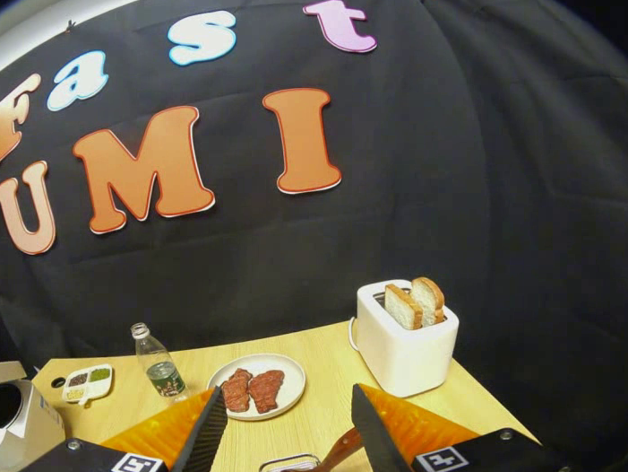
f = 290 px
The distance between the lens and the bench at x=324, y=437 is 377 millimeters.
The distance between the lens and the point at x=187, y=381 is 551 millimeters.
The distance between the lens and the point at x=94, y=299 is 684 millimeters.
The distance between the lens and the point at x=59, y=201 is 584 millimeters.
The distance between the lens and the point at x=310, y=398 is 481 millimeters.
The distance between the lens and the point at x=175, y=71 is 580 millimeters.
